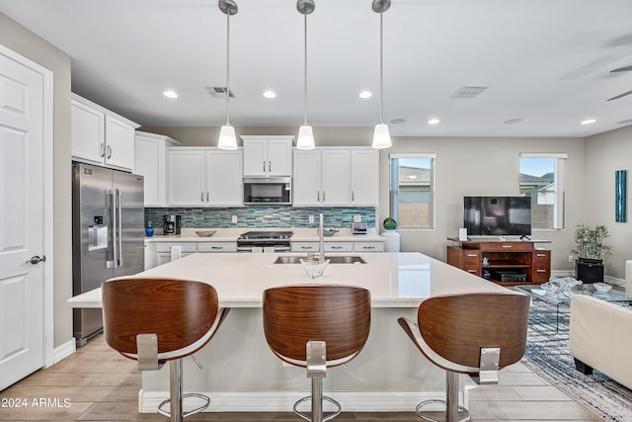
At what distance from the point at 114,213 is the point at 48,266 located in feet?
2.67

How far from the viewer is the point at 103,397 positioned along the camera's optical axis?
2.11 meters

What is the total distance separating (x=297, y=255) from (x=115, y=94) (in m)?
2.82

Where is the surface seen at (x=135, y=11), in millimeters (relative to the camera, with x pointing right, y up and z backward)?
(-1184, 1311, -2131)

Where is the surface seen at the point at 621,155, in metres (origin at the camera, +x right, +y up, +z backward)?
(4.81, 0.87, -5.10)

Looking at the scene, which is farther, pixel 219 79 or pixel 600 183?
pixel 600 183

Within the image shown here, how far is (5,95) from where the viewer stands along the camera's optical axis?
2.15m

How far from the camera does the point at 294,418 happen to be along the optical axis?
1.87 metres

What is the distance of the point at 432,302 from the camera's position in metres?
1.27

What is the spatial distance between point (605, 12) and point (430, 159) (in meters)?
3.58

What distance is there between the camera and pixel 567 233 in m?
5.73

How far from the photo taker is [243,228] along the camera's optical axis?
5031 mm

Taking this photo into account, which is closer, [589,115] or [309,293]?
[309,293]

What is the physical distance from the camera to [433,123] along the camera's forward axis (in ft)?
15.6

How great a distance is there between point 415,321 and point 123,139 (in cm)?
357

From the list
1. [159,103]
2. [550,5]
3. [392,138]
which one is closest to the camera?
[550,5]

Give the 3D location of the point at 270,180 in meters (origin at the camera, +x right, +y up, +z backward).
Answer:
(-0.66, 0.44, -4.67)

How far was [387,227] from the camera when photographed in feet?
17.1

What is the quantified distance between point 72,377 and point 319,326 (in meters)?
2.22

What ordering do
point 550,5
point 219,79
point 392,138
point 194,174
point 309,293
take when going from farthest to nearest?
point 392,138 > point 194,174 > point 219,79 > point 550,5 > point 309,293

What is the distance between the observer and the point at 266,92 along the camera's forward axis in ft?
11.7

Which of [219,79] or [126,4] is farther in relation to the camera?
[219,79]

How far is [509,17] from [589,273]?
4.61m
